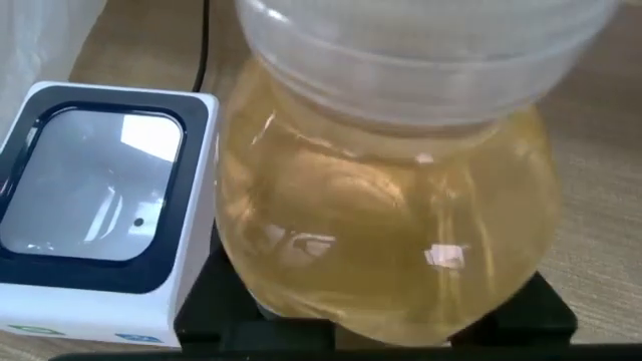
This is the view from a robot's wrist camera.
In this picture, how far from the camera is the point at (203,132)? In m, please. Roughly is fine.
about 0.17m
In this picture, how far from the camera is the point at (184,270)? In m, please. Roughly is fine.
about 0.14m
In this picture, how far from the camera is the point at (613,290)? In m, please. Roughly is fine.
about 0.20m
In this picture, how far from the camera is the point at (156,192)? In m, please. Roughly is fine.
about 0.15m
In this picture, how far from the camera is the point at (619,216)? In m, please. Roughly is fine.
about 0.22m
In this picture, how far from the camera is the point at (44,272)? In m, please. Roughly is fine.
about 0.13m
